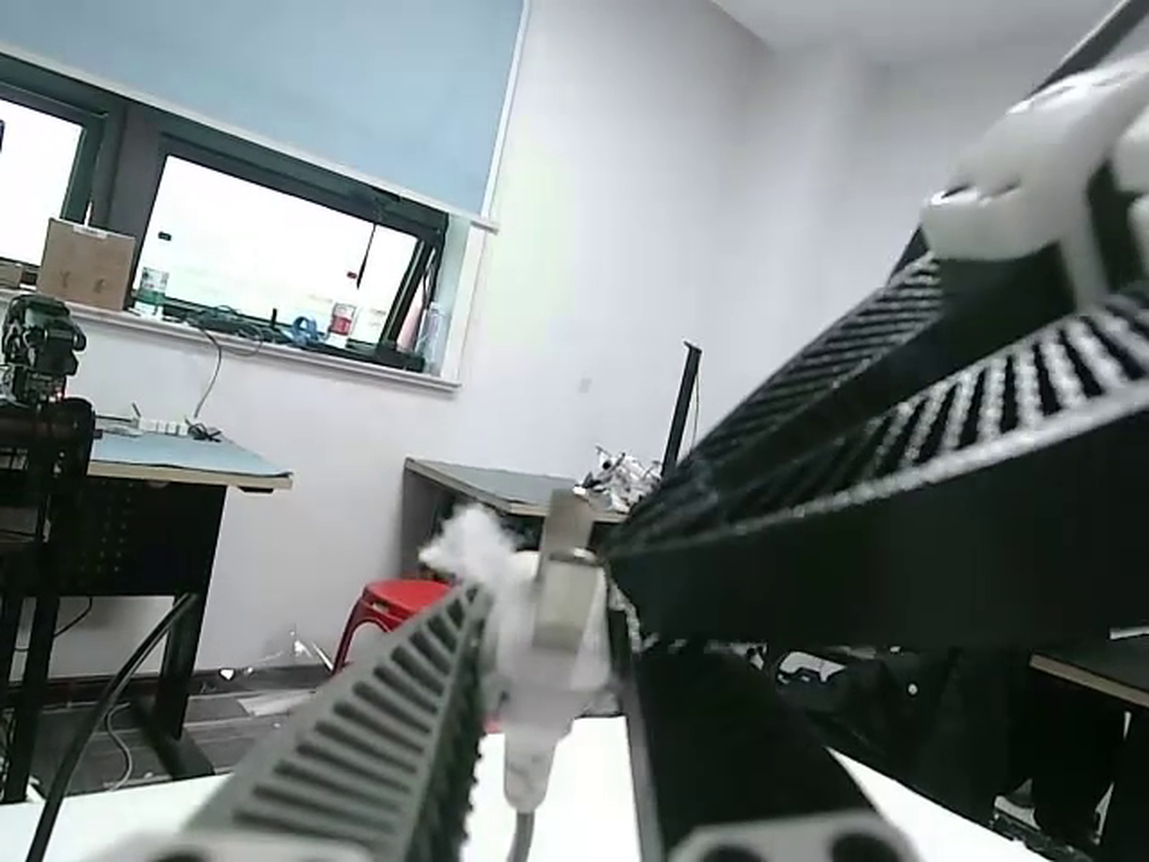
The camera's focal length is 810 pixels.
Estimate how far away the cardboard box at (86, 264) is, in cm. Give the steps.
True size ≈ 16.3 cm
Opposite edges: (79, 302), (94, 228)
Size in the image = √((94 - 79)² + (302 - 228)²) = 76 px
Distance from the camera = focal length × true size / size in the image = 810 × 16.3 / 76 = 173.7 cm
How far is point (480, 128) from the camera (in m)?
2.29
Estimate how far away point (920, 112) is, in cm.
267.6
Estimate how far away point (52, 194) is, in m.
1.82
